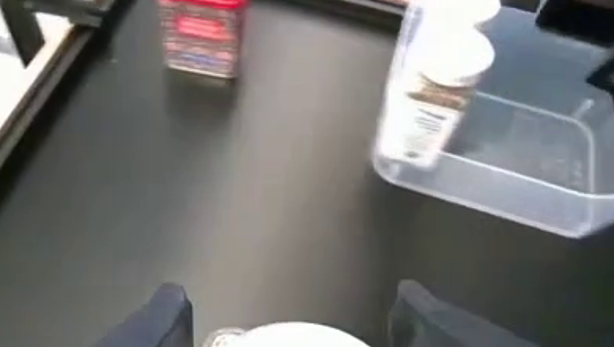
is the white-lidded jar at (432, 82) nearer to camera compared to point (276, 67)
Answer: yep
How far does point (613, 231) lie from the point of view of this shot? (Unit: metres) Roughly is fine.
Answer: 0.43
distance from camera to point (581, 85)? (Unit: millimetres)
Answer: 466
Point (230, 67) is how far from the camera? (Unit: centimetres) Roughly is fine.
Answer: 45
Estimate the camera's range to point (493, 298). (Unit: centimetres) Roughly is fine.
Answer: 38
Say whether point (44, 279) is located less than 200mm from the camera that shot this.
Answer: nope
